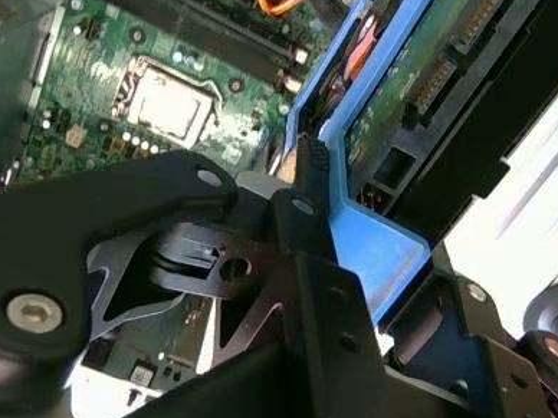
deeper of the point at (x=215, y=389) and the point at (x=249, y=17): the point at (x=249, y=17)
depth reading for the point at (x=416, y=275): 130 mm
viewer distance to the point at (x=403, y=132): 129 mm
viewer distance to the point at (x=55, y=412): 69 mm
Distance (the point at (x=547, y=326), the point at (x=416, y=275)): 451 mm
